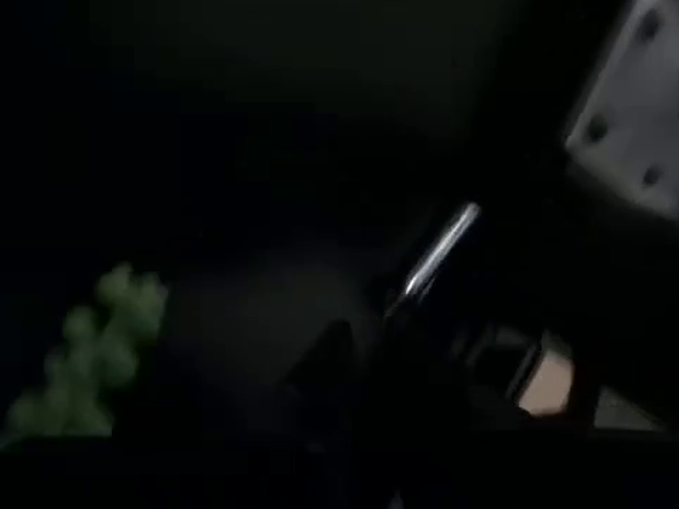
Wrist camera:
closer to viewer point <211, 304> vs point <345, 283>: point <211, 304>
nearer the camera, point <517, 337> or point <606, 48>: point <606, 48>
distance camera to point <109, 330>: 0.09 meters
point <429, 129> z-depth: 0.14 meters
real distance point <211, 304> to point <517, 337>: 0.10 meters
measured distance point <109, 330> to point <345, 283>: 0.07 meters
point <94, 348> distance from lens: 0.09 meters
